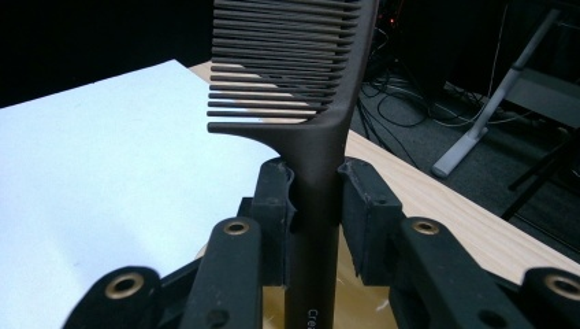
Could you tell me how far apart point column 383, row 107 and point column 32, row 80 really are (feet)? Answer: Estimated: 4.9 feet.
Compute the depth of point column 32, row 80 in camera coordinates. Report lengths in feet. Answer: Roughly 2.0 feet.
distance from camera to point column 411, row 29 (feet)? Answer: About 5.4 feet.
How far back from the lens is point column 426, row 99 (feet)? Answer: I'd estimate 5.2 feet.
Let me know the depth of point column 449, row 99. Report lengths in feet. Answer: The camera is 5.7 feet from point column 449, row 99.
